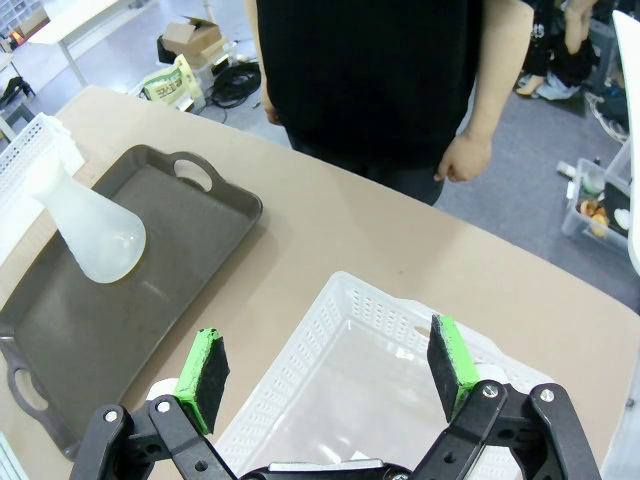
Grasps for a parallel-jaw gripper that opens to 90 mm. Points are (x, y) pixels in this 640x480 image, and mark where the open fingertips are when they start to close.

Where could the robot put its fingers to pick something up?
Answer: [[47, 213], [70, 166]]

